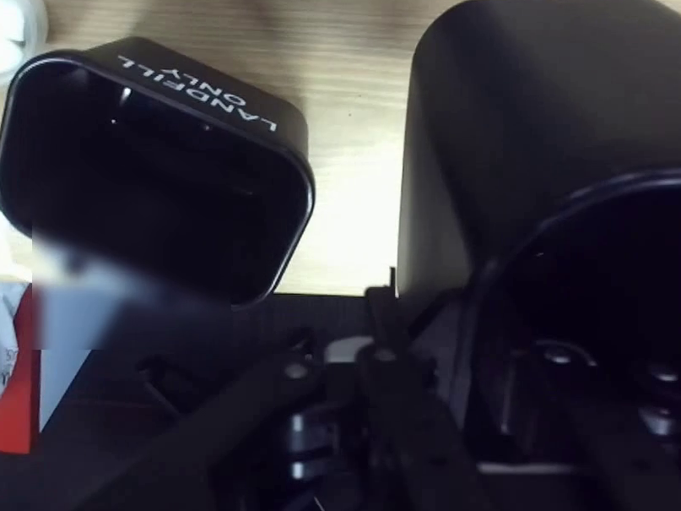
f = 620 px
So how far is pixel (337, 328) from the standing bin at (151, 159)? 40.4 in
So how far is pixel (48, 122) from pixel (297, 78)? 7.7 in
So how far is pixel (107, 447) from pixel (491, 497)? 70.6 in
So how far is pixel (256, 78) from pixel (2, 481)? 67.0 in
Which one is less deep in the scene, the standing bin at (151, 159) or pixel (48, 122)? Pixel (48, 122)
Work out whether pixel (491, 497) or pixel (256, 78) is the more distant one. Pixel (256, 78)
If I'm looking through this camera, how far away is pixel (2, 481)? 68.2 in
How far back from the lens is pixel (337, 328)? 59.5 in
